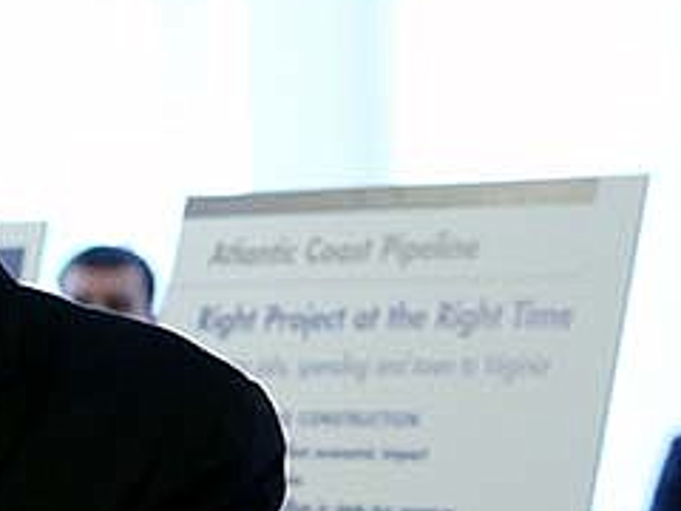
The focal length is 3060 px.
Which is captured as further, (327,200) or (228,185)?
(228,185)

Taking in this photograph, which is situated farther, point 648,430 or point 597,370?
point 648,430

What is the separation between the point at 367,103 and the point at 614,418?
1801mm

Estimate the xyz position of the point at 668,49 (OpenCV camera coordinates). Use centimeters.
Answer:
(76, -48, 718)

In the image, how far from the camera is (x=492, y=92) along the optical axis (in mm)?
8239

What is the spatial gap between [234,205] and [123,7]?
4.90 meters

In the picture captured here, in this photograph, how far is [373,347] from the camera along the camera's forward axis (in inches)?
155

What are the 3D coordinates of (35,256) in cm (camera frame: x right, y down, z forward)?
(-42, 0, 418)

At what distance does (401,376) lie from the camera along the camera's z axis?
3888mm

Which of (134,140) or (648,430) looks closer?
(648,430)

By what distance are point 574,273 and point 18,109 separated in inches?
211

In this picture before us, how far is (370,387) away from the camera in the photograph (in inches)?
155

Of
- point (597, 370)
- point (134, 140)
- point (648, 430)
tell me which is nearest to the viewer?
point (597, 370)

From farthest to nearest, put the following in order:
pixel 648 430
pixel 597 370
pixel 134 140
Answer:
pixel 134 140
pixel 648 430
pixel 597 370

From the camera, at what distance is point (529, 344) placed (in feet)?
12.3

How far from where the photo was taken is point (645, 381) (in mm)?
7492

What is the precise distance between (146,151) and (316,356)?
5.07 metres

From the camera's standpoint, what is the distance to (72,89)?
8.95m

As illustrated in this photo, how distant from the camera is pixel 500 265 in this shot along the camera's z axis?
378 cm

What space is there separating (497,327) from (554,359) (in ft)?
0.33

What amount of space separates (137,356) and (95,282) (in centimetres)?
427

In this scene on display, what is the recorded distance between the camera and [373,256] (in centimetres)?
394

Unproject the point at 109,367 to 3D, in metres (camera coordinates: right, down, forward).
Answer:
(-0.17, 0.08, 2.30)
